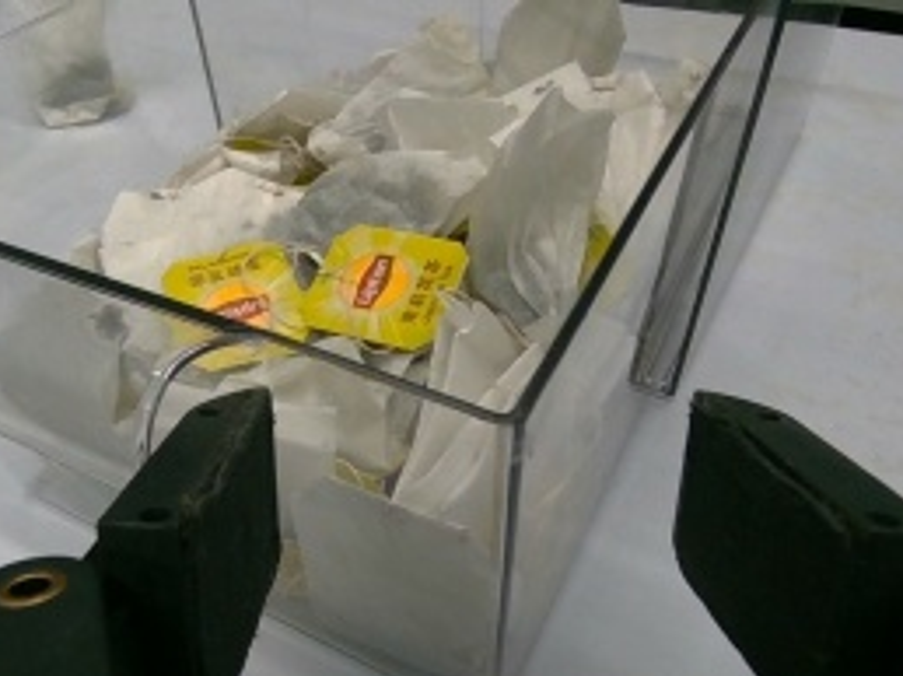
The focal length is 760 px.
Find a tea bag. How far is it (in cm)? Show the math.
Pixel: (568, 43)
Endpoints: (498, 47), (621, 47)
Size in pixels = 621 − 498 = 123 px
Actual size ≈ 3.1 cm
Depth = focal length × actual size ÷ size in pixels = 760 × 3.1 ÷ 123 = 19.2 cm
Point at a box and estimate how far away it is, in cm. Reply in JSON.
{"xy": [446, 471], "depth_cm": 10.3}
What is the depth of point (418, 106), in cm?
17.9
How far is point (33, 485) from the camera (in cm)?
20.6
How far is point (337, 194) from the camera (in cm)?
17.8
